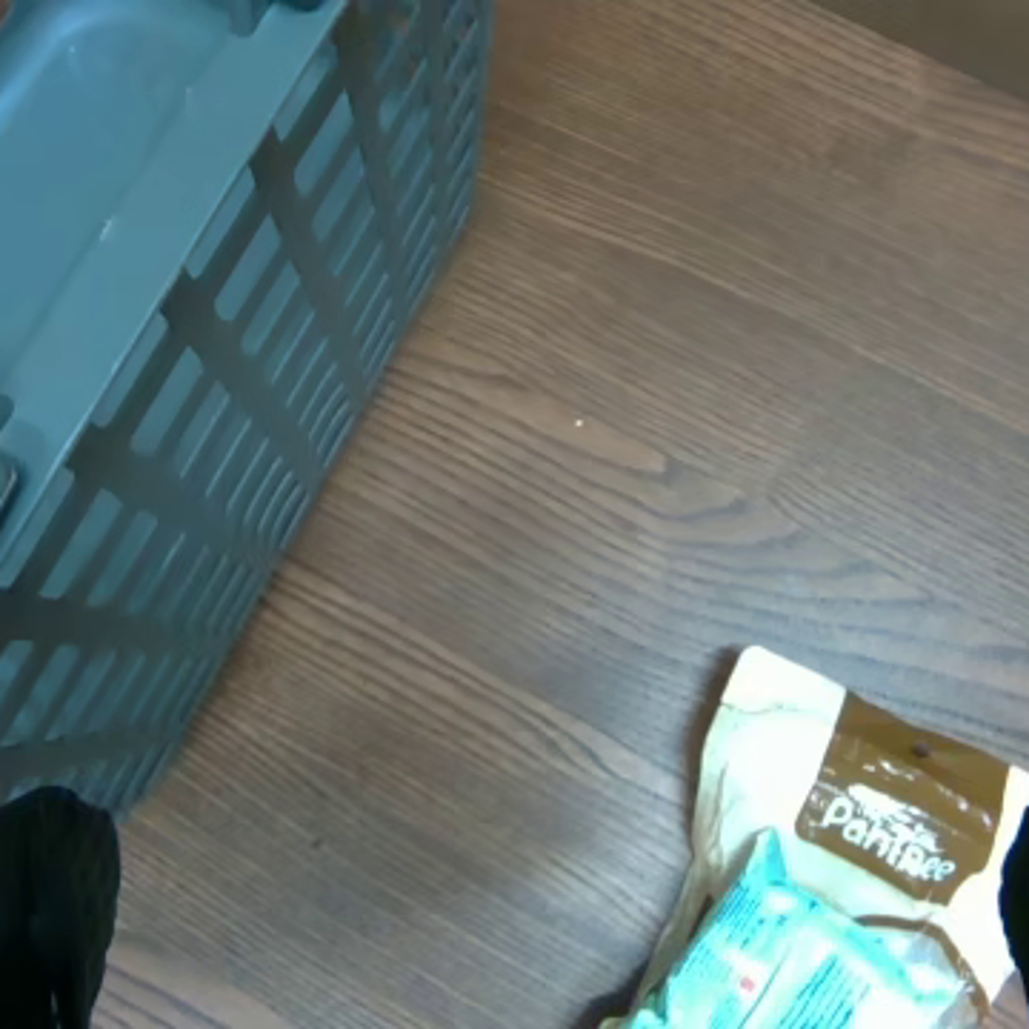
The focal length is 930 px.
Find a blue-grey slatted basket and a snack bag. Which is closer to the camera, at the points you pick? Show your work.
Blue-grey slatted basket: pixel (47, 232), depth ≈ 42.0 cm
Snack bag: pixel (861, 813), depth ≈ 35.1 cm
Comparison: 35.1 < 42.0
Closer to the camera: snack bag
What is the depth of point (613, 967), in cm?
38.0
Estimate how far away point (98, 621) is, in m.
0.226
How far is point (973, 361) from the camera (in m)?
0.435
